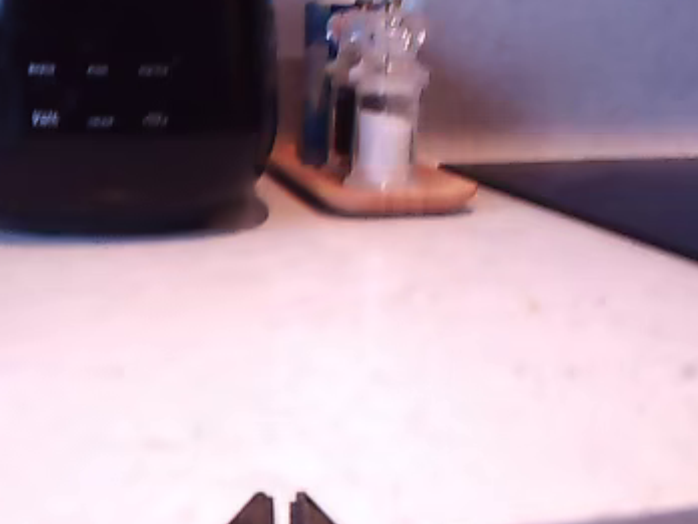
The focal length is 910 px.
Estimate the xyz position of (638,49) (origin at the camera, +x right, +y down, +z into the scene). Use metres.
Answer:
(0.296, -0.217, 0.994)

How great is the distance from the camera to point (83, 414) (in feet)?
1.028

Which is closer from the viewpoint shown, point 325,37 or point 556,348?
point 556,348

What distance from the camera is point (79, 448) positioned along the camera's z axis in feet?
0.944

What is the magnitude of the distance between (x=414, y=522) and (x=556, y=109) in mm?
786

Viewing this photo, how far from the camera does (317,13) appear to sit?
31.12 inches

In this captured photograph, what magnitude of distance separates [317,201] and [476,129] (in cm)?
32.4

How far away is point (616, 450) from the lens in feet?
1.008

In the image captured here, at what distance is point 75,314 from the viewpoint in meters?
0.417

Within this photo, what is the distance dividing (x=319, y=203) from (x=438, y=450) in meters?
0.396

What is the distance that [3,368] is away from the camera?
1.154 ft

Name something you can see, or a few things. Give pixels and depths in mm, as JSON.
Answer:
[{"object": "grinder", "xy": [384, 93], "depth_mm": 660}, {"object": "counter", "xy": [273, 388], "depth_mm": 343}, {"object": "black cooker", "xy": [87, 35], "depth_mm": 502}]

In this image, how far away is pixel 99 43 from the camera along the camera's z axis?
1.657ft

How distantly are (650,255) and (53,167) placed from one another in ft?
1.154

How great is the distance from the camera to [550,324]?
430mm

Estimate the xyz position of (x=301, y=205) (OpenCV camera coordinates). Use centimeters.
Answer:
(-3.5, -4.1, 66.9)

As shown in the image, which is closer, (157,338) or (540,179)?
(157,338)

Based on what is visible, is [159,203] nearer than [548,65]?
Yes
